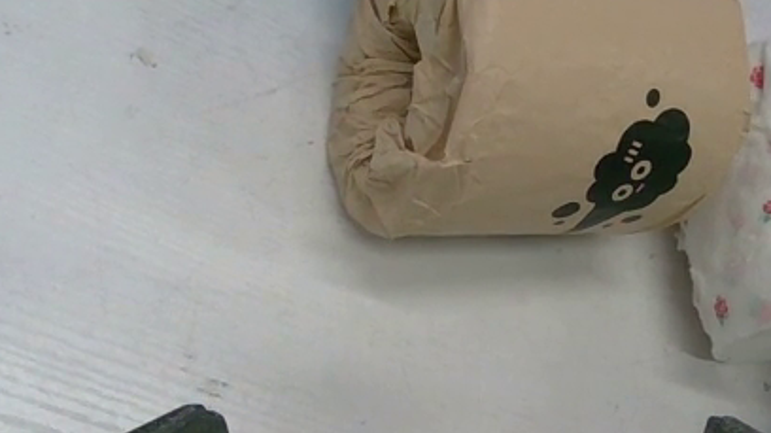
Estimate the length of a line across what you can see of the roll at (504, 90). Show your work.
Actual span ≈ 14.5 cm
Edges: (342, 52), (739, 145)
Span in the image = √((739 − 342)² + (145 − 52)²) = 408 px
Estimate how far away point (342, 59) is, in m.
0.30
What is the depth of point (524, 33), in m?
0.23
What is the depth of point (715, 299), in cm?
33.6
